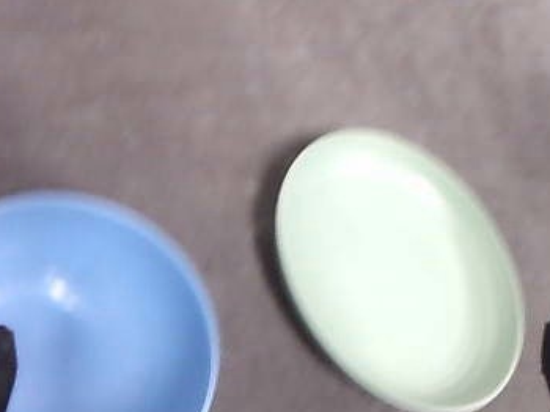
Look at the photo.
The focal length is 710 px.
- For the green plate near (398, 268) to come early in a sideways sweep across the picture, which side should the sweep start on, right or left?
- right
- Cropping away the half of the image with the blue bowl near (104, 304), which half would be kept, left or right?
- right
